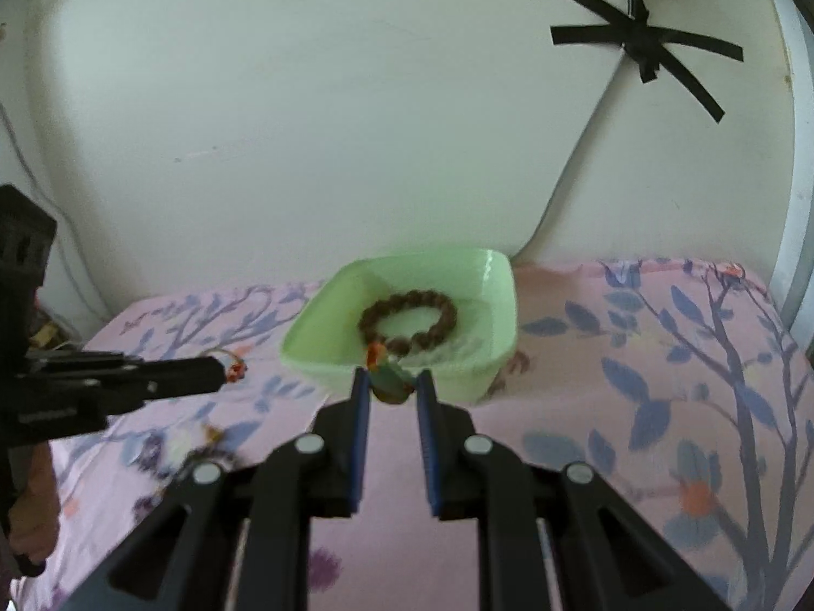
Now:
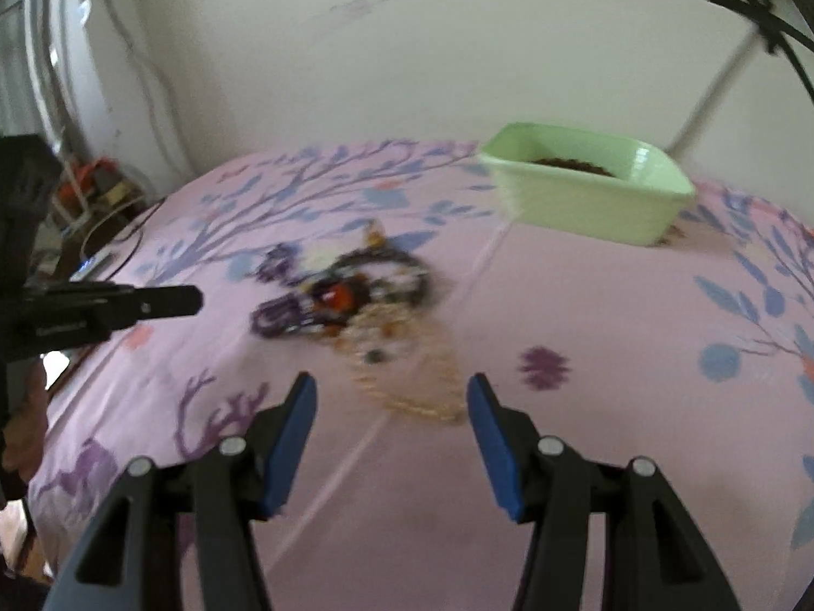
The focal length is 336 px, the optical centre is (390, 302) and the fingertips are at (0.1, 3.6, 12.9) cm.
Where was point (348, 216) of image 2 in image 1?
[203, 399]
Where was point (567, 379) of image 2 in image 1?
[337, 579]
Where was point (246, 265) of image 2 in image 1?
[131, 450]
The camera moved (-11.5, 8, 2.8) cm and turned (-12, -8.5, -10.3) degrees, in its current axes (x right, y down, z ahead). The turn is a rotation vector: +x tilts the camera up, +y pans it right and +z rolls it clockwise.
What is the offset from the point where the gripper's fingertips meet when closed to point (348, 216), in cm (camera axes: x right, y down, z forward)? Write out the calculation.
Match in image 1: (203, 399)
Lens distortion: too large to triangulate
Depth by eye ~ 29.9 cm
Right of the camera ~ -3.8 cm
Down from the camera ~ -7.9 cm
From the fingertips = (right, down, depth) - fingertips = (-3.8, -7.9, 29.9) - (0.1, 3.6, 12.9) = (-3.9, -11.5, 17.0) cm
Would closing now pinch that exact spot? no
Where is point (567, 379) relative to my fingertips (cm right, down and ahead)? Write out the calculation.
Match in image 1: (337, 579)
Lens distortion: too large to triangulate
Depth by eye ~ 14.0 cm
Right of the camera ~ 8.4 cm
Down from the camera ~ 3.6 cm
From the fingertips = (right, down, depth) - fingertips = (8.4, 3.6, 14.0) - (0.1, 3.6, 12.9) = (8.3, 0.0, 1.1) cm
Would closing now pinch that exact spot? no
